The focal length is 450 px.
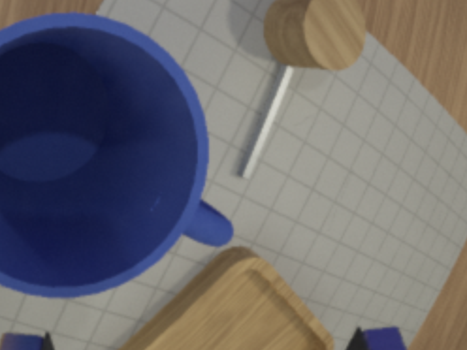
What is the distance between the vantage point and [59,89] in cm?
17.6

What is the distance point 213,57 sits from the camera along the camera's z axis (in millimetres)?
210

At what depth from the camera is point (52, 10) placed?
0.171 metres

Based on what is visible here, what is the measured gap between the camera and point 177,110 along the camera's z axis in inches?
4.37

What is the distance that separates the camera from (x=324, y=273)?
0.283 metres

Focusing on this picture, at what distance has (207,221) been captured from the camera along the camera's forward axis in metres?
0.128

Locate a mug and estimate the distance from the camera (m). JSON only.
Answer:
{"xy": [68, 157], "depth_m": 0.185}

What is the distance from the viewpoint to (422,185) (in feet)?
1.019

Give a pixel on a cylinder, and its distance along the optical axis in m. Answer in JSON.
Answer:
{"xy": [315, 29], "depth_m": 0.193}
